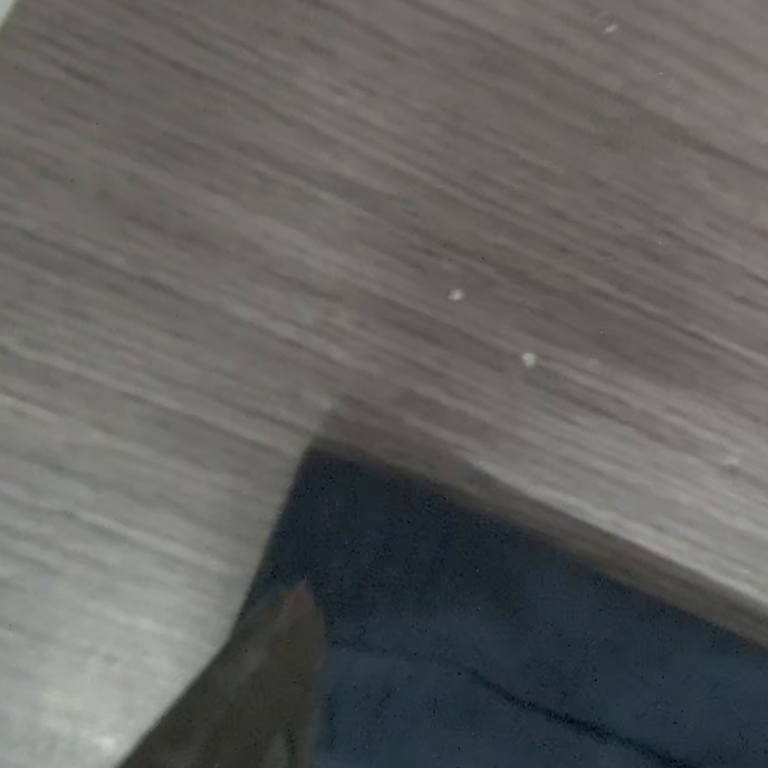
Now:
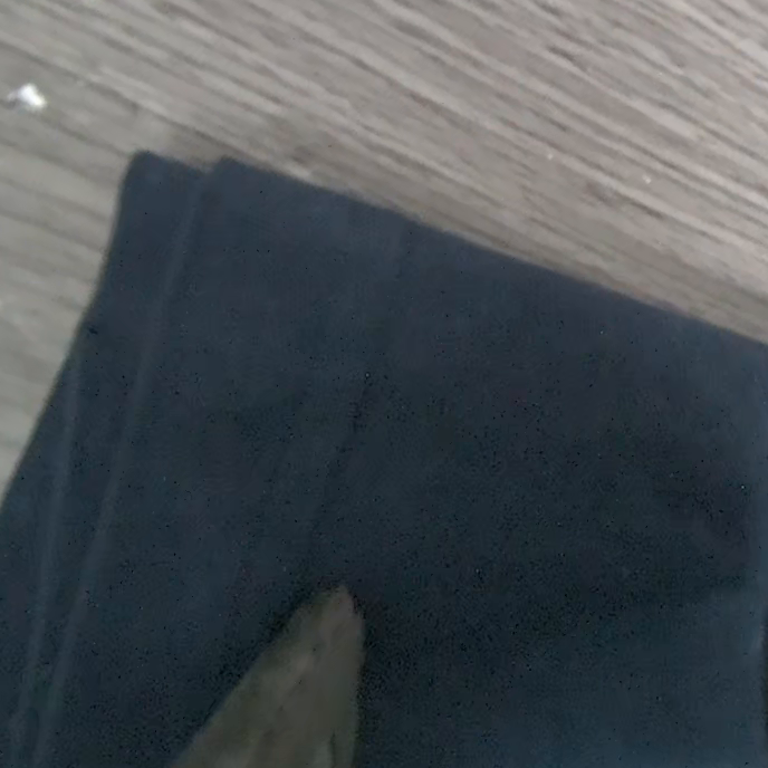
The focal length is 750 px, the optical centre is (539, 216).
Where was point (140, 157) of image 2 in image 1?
moved
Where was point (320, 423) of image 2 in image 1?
moved
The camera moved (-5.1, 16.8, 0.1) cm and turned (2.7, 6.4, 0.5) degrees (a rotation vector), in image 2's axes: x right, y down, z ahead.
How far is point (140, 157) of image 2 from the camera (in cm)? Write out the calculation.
In image 1: it moved, so can't triangulate
Depth ≈ 9.3 cm
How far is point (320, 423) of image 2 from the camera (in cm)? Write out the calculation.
In image 1: it moved, so can't triangulate
Depth ≈ 9.9 cm
